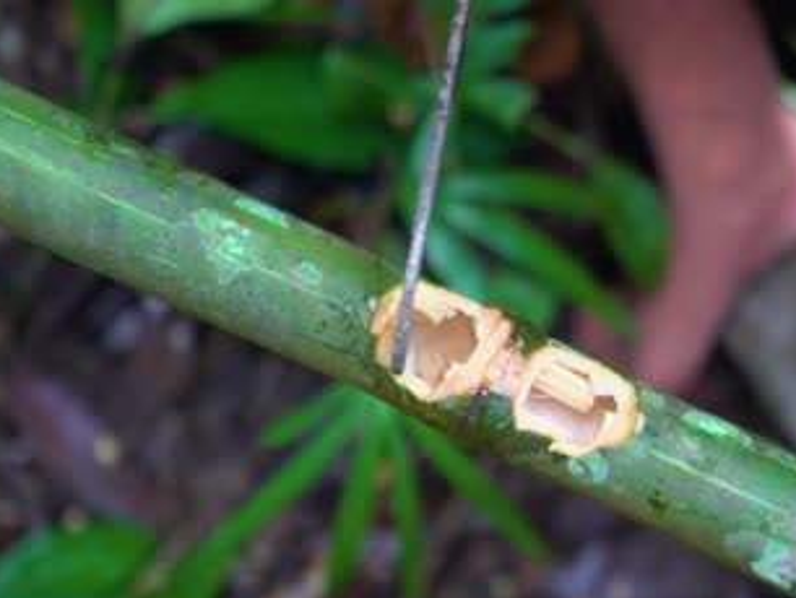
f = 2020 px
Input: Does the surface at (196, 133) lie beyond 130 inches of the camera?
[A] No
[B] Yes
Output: [A] No
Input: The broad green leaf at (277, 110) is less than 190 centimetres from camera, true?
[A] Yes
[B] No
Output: [A] Yes
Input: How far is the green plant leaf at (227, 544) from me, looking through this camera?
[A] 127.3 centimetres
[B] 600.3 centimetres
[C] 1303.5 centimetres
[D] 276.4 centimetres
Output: [A] 127.3 centimetres
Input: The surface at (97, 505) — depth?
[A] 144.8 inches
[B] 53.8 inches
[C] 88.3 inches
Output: [B] 53.8 inches
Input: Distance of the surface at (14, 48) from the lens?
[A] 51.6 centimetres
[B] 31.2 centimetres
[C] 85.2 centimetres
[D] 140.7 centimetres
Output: [D] 140.7 centimetres
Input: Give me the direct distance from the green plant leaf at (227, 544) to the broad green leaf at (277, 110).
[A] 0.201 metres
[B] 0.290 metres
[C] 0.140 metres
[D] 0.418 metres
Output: [B] 0.290 metres
